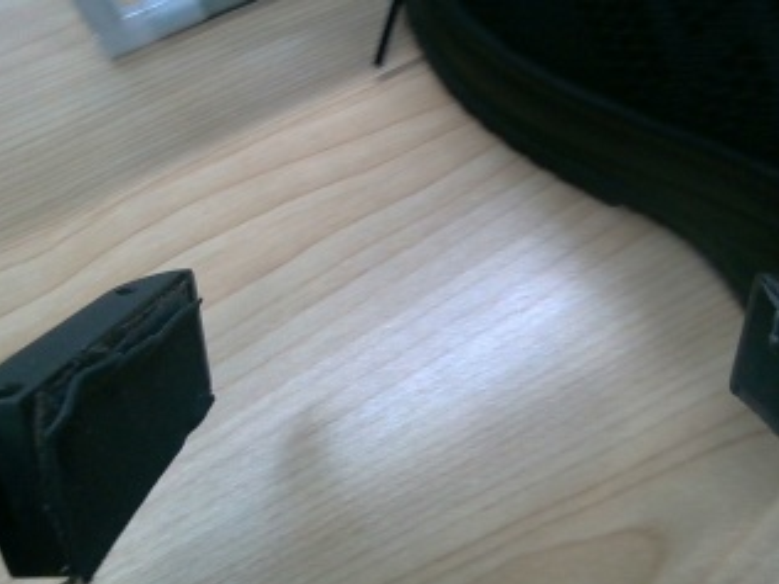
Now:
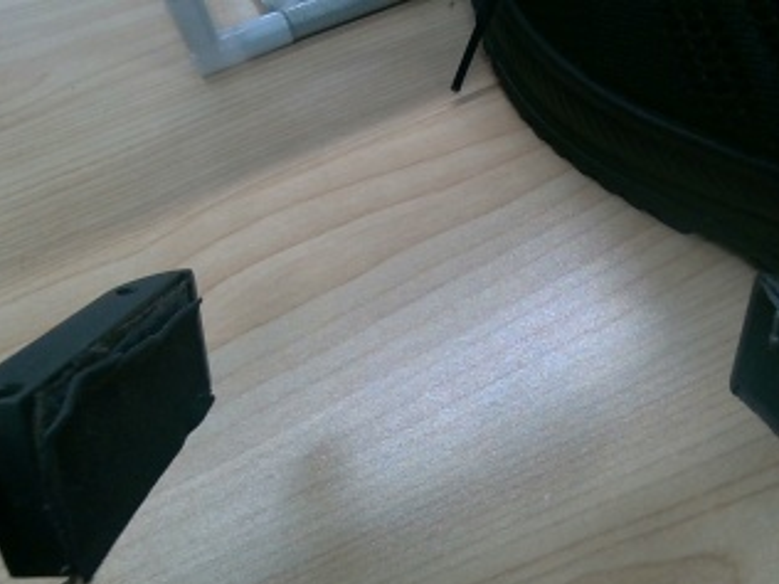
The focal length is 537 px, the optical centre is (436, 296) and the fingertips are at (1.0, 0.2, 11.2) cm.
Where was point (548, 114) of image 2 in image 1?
[472, 88]
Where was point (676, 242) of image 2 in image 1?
[605, 215]
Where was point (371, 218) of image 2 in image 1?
[292, 204]
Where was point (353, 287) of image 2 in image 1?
[276, 277]
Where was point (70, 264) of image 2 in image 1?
out of view
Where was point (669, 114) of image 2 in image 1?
[587, 84]
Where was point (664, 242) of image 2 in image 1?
[593, 215]
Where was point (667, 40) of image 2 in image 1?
[579, 6]
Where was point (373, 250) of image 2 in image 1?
[295, 238]
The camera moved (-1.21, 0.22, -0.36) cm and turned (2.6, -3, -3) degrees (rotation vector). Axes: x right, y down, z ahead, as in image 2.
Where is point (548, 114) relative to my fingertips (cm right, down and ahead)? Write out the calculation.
In image 1: (472, 88)
Lens distortion: small
Without the rotation = (472, 88) rotated by (-2.6, 3, 3) degrees = (510, 117)
Disparity in x = 510 - 548 = -38 px
Pixels from centre = 510 - 436 = 74 px
Depth = (focal length · move right - pixels from centre · move ahead) / disparity = (537 · (-1.21) - 74 · (-0.36)) / (-38) = (-649.77 - (-26.64)) / (-38) = -623.13 / (-38) = 16.4 cm
Right of the camera = (x - centre x) · depth / focal length = (548 - 436) · 16.4 / 537 = 3.4 cm
Down from the camera = (y - centre y) · depth / focal length = (114 - 296) · 16.4 / 537 = -5.6 cm
From the fingertips = (right, down, depth) - fingertips = (3.4, -5.6, 16.4) - (1.0, 0.2, 11.2) = (2.4, -5.8, 5.2) cm
Between the fingers? no
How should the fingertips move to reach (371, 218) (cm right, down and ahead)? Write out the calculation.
In image 1: (292, 204)
Lens distortion: small
Without the rotation = (292, 204) rotated by (-2.6, 3, 3) degrees = (327, 223)
Disparity in x = 327 - 371 = -44 px
Pixels from centre = 327 - 436 = -109 px
Depth = (focal length · move right - pixels from centre · move ahead) / disparity = (537 · (-1.21) - (-109) · (-0.36)) / (-44) = (-649.77 - 39.24) / (-44) = -689.01 / (-44) = 15.7 cm
Right of the camera = (x - centre x) · depth / focal length = (371 - 436) · 15.7 / 537 = -1.9 cm
Down from the camera = (y - centre y) · depth / focal length = (218 - 296) · 15.7 / 537 = -2.3 cm
From the fingertips = (right, down, depth) - fingertips = (-1.9, -2.3, 15.7) - (1.0, 0.2, 11.2) = (-2.9, -2.5, 4.5) cm
Between the fingers? no
